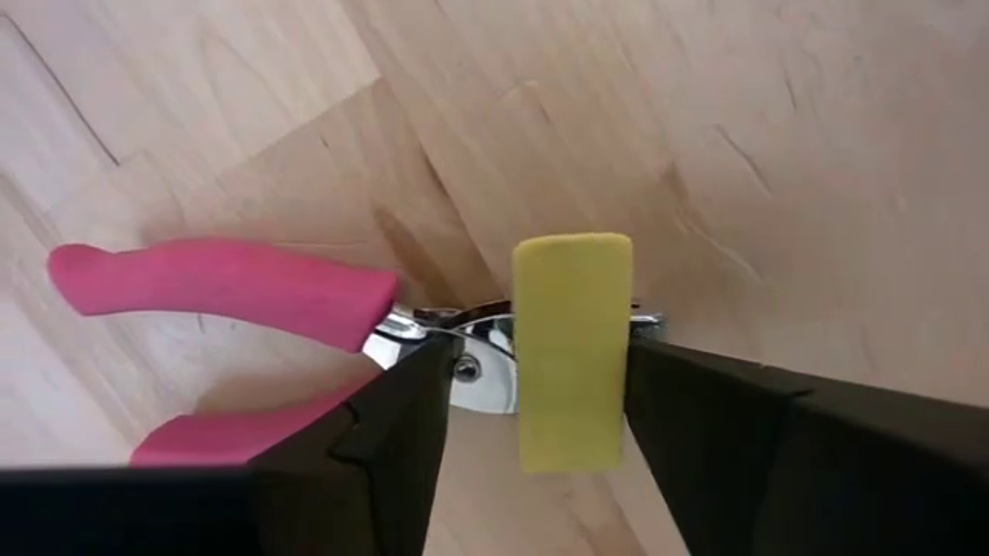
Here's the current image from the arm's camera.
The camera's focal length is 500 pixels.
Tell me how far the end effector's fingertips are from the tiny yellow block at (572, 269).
Approximately 1 in.
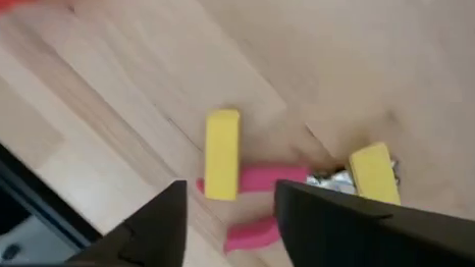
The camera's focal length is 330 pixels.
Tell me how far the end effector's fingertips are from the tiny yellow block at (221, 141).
Approximately 4 in.
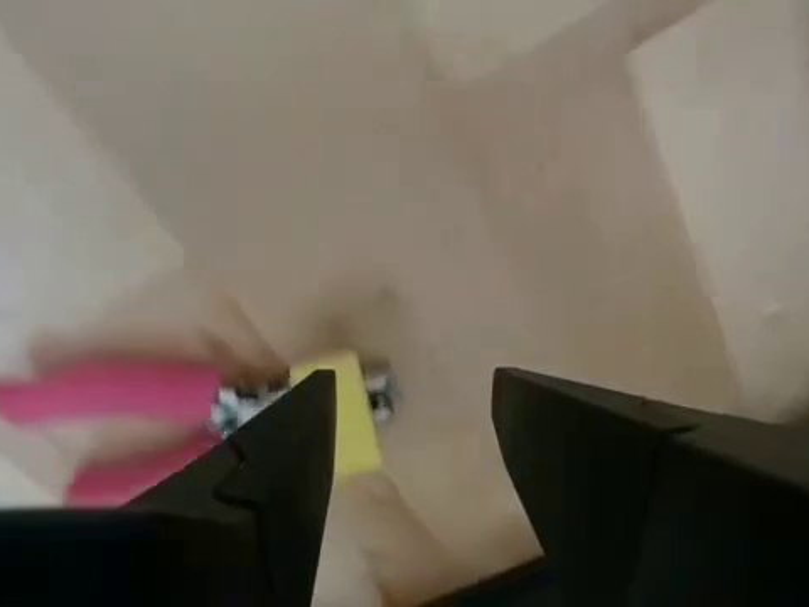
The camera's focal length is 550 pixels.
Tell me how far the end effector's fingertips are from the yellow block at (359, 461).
Approximately 3 in.
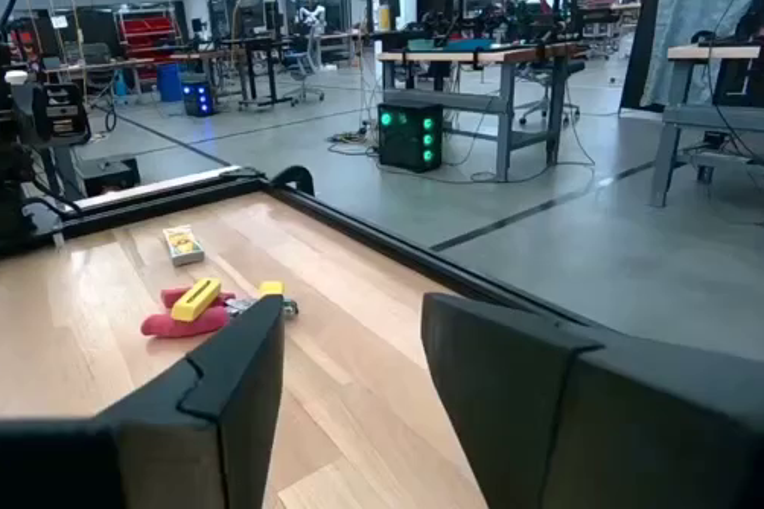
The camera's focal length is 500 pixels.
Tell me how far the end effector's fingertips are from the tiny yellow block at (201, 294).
Approximately 14 in.
